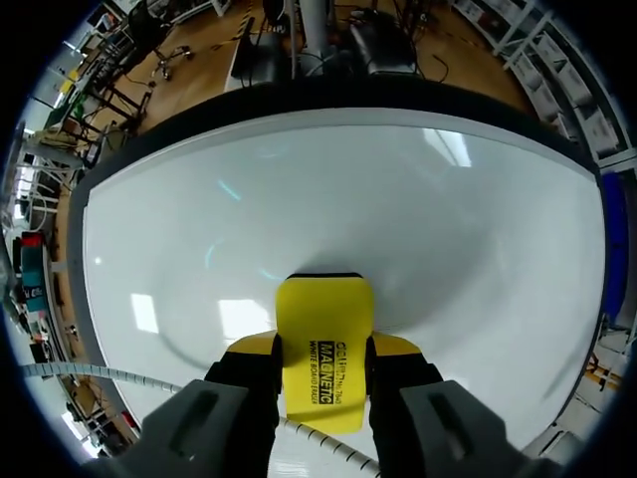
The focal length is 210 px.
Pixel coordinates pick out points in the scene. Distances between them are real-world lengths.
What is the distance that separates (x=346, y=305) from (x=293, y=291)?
2.6cm

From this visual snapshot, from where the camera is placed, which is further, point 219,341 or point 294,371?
point 219,341

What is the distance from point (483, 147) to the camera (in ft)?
0.395

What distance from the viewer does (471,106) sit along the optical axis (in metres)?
0.124

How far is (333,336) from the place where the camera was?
92 millimetres

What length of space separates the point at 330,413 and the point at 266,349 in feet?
0.186

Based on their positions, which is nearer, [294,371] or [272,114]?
[294,371]

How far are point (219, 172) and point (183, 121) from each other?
0.085 metres

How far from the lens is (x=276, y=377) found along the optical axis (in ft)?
0.241

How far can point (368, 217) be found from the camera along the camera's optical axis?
0.414ft

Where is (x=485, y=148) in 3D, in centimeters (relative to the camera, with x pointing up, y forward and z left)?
(7.8, 12.0, -13.2)

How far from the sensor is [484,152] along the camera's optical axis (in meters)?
0.120

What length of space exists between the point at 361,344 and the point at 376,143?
0.399 ft

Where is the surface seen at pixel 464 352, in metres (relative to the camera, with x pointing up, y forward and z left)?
(-0.083, 0.119, -0.108)

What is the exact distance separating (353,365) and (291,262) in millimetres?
71

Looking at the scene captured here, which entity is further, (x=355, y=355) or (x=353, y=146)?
(x=353, y=146)

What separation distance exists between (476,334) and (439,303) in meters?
0.049

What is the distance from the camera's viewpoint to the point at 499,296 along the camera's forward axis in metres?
0.118

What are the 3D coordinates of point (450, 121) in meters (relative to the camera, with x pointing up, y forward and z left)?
(0.096, 0.123, -0.100)

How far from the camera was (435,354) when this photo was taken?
121 millimetres

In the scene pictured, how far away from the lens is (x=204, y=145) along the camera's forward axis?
0.445ft
